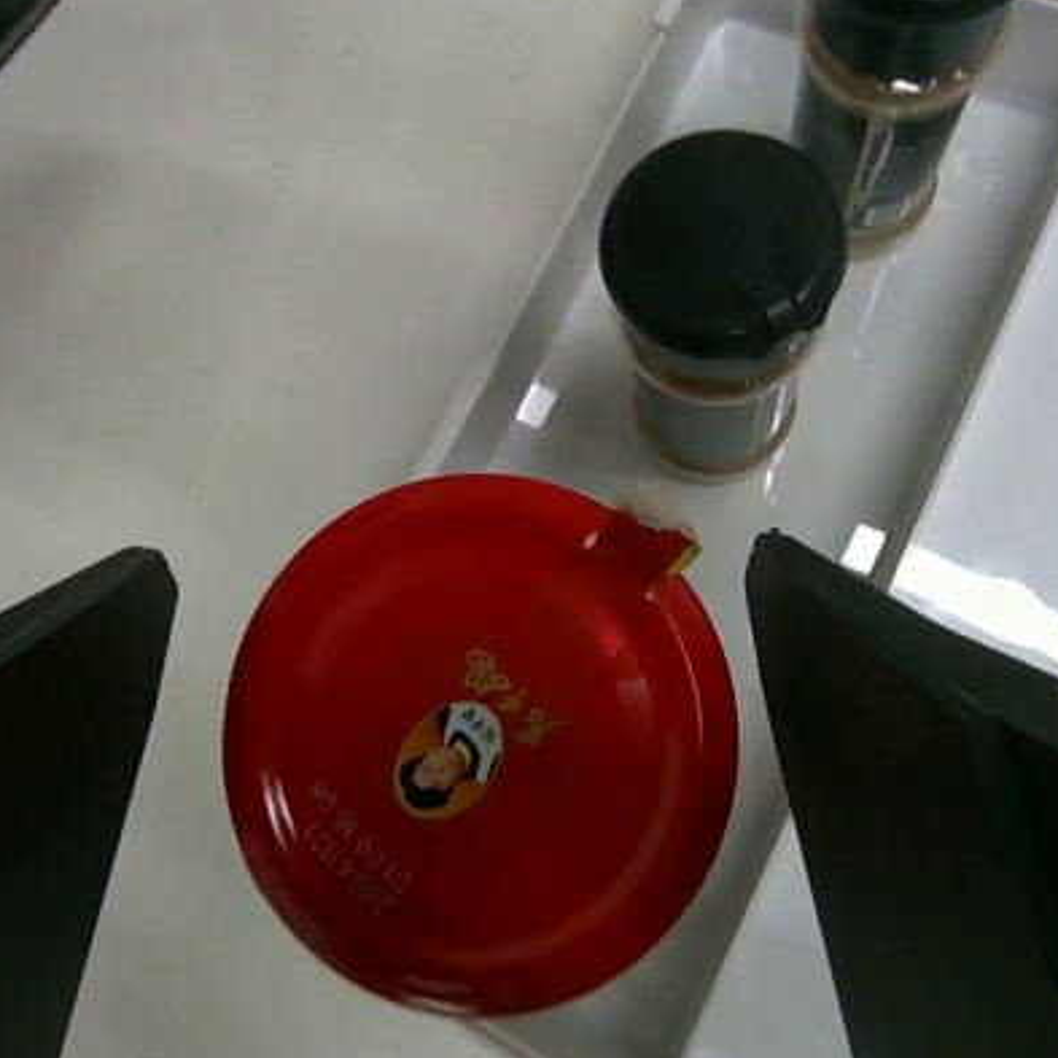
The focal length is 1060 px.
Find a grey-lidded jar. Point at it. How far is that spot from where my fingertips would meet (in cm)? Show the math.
Where the fingertips would meet: pixel (456, 566), depth ≈ 14.9 cm
Grey-lidded jar: pixel (722, 230), depth ≈ 17.5 cm
Ahead = object depth - fingertip depth = 17.5 - 14.9 = 2.6 cm
Right of the fingertips ≈ 4.3 cm
Down from the fingertips ≈ -5.2 cm
Straight-line distance = √(ahead² + right² + down²) = √(2.6² + 4.3² + (-5.2)²) = 7.2 cm
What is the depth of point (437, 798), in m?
0.125
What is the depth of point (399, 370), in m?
0.298
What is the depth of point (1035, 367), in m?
0.263
